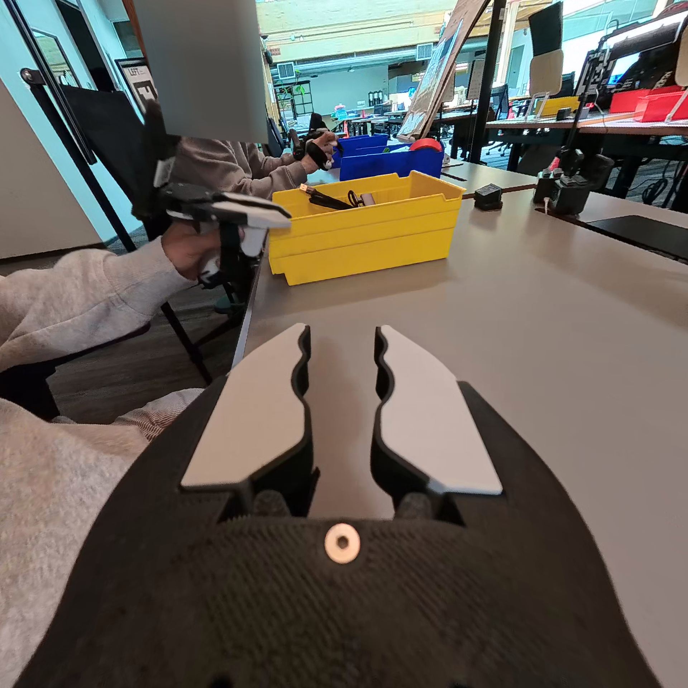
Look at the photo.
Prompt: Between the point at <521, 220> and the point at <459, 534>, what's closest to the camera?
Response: the point at <459, 534>

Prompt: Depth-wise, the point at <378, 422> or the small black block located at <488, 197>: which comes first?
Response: the point at <378, 422>

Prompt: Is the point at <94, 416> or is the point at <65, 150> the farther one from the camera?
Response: the point at <65, 150>

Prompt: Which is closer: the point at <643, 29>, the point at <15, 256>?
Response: the point at <643, 29>

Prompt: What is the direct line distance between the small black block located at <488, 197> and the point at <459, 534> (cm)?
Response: roughly 74.4 centimetres

